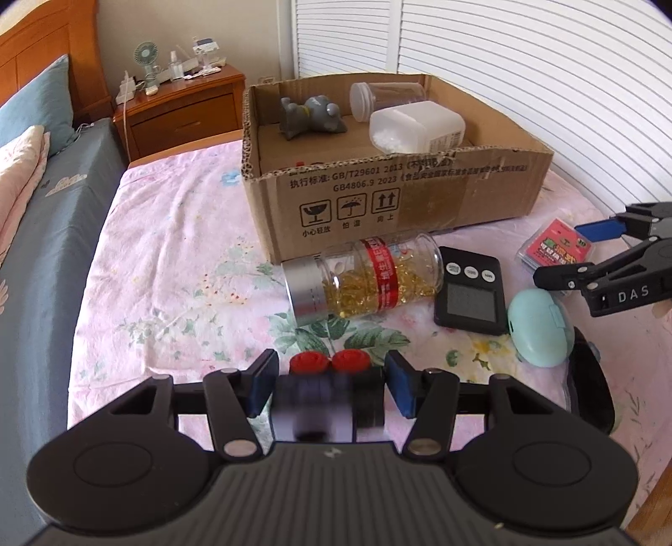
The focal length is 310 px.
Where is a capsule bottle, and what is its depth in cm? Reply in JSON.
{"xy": [366, 277], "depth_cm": 17.1}
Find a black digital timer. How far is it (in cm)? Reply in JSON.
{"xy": [471, 294], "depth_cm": 20.1}
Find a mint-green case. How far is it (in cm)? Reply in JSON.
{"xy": [540, 332], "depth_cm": 16.4}
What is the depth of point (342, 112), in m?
0.38
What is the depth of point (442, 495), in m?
0.04
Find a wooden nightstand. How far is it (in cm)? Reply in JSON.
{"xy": [181, 105], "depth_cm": 83.0}
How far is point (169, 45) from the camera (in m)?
0.89
